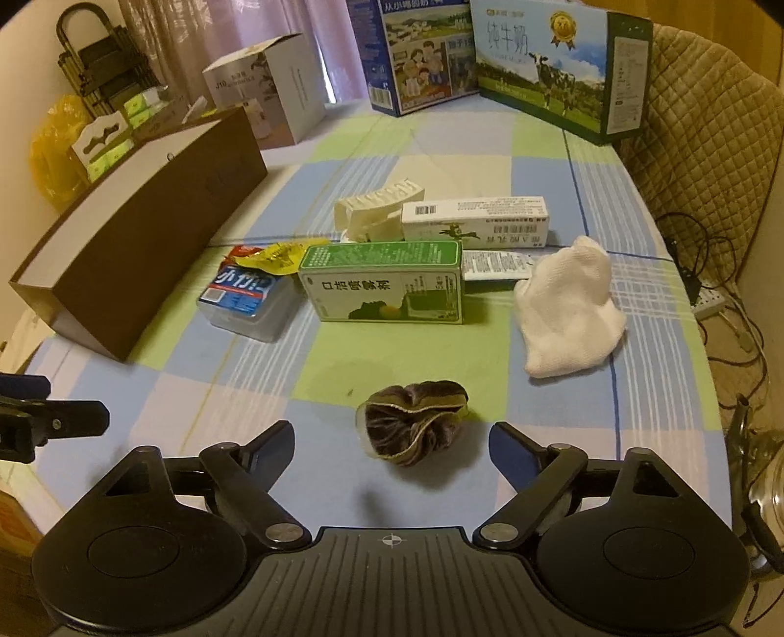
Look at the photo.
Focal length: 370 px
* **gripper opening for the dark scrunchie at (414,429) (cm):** 4.0
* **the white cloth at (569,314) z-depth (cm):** 21.6
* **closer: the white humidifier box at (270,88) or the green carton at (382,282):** green carton
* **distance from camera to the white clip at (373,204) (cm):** 30.1
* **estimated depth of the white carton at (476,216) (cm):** 28.4
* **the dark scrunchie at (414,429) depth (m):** 0.180
